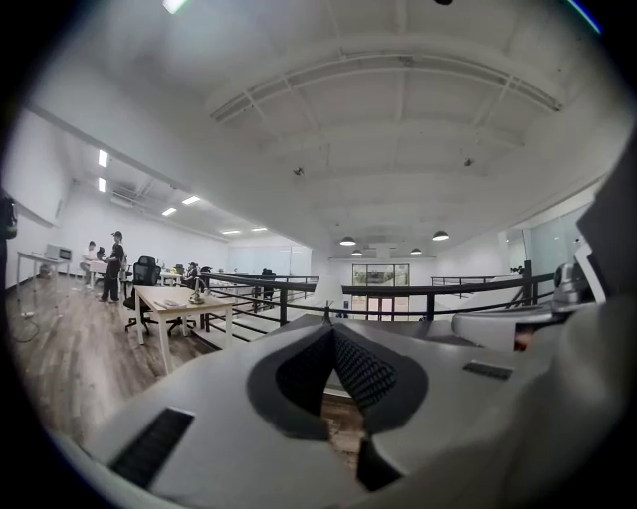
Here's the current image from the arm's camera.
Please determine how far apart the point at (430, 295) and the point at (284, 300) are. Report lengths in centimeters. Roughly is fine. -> That's roughly 137 cm.
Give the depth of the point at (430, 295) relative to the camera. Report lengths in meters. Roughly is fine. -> That's 1.12 m.
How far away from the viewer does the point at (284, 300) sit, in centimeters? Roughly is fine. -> 144 cm.
